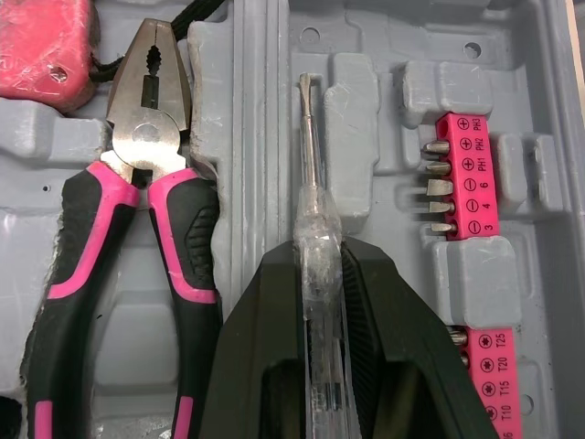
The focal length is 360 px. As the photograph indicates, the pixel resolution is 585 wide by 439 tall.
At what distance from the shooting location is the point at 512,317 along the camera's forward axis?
0.120 meters

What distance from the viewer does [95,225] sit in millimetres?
108

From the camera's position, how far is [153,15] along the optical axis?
138 mm

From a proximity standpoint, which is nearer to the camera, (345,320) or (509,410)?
(345,320)

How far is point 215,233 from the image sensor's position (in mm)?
117

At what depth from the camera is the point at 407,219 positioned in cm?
13.6

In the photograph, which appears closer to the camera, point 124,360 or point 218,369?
point 218,369

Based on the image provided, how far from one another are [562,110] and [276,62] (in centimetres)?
11.0

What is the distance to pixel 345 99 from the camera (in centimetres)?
12.8

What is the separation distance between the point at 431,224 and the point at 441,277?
0.019 meters

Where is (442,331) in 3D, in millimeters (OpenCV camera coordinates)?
(27, 20, 64)

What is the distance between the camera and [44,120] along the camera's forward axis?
11.7 centimetres

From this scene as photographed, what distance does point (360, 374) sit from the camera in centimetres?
7.0

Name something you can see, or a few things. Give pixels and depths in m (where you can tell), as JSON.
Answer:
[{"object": "clear screwdriver", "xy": [307, 155]}, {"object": "pliers", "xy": [146, 101], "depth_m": 0.120}]

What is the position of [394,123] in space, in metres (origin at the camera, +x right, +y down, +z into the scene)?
(0.038, -0.037, 0.137)

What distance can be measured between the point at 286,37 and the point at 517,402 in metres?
0.147

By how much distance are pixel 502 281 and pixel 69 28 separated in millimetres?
168

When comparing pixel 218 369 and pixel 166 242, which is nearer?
pixel 218 369
